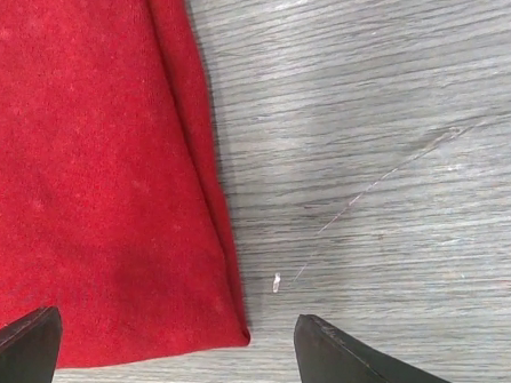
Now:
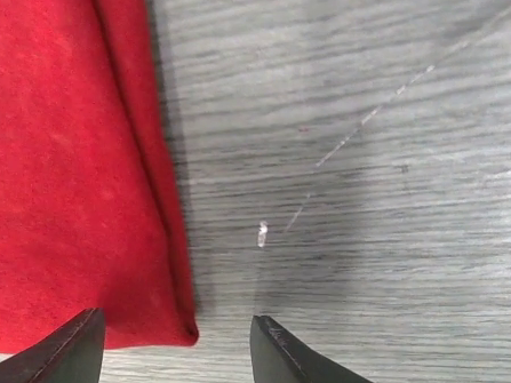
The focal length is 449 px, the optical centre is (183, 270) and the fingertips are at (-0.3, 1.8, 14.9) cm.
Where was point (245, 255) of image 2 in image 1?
[263, 299]
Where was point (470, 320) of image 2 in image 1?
[433, 349]
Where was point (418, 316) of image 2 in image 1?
[395, 346]
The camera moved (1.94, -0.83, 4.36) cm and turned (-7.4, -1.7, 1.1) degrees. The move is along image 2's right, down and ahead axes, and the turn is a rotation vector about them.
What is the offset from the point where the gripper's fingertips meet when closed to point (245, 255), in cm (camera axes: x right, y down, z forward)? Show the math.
Same point in image 1: (263, 299)
Lens distortion: small
Without the rotation = (263, 299) rotated by (7.4, 1.7, -1.1) degrees = (277, 239)
Disparity in x = 277 − 245 = 32 px
Pixels from centre = 277 − 183 = 94 px
Depth = (focal length × move right − pixels from centre × move ahead) / disparity = (449 × 1.94 − 94 × 4.36) / 32 = (871.06 − 409.84) / 32 = 461.22 / 32 = 14.4 cm
Right of the camera = (x − centre x) × depth / focal length = (245 − 183) × 14.4 / 449 = 2.0 cm
Down from the camera = (y − centre y) × depth / focal length = (255 − 270) × 14.4 / 449 = -0.5 cm
Offset = (right, down, depth) − fingertips = (2.0, -0.5, 14.4) − (-0.3, 1.8, 14.9) = (2.3, -2.3, -0.5) cm
Between the fingers? no
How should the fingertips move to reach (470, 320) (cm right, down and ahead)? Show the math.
Same point in image 1: (433, 349)
Lens distortion: small
Without the rotation = (433, 349) rotated by (7.4, 1.7, -1.1) degrees = (448, 286)
Disparity in y = 286 − 320 = -34 px
Pixels from centre = 286 − 270 = 16 px
Depth = (focal length × move down − pixels from centre × move ahead) / disparity = (449 × (-0.83) − 16 × 4.36) / (-34) = (-372.67 − 69.76) / (-34) = -442.43 / (-34) = 13.0 cm
Right of the camera = (x − centre x) × depth / focal length = (470 − 183) × 13.0 / 449 = 8.3 cm
Down from the camera = (y − centre y) × depth / focal length = (320 − 270) × 13.0 / 449 = 1.4 cm
Offset = (right, down, depth) − fingertips = (8.3, 1.4, 13.0) − (-0.3, 1.8, 14.9) = (8.6, -0.4, -1.9) cm
Between the fingers? no
